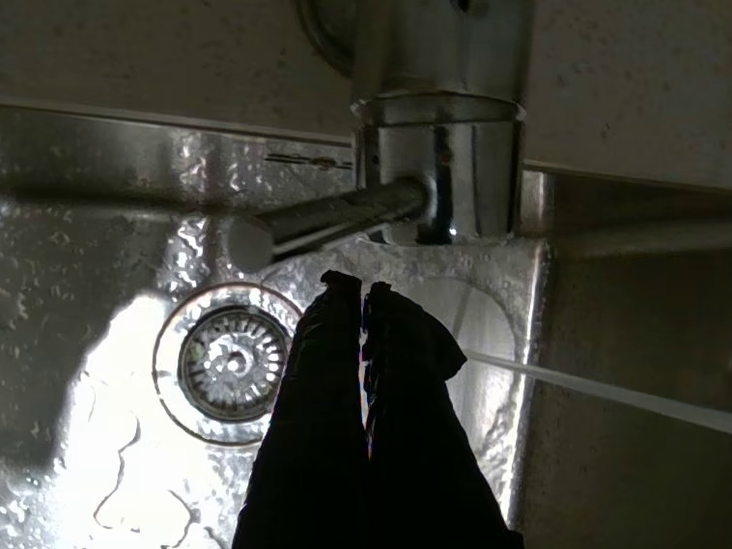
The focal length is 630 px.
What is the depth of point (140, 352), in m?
0.414
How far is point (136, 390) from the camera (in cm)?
41.8
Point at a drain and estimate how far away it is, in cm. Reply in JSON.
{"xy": [223, 343], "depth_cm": 42.9}
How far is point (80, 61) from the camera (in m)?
0.195
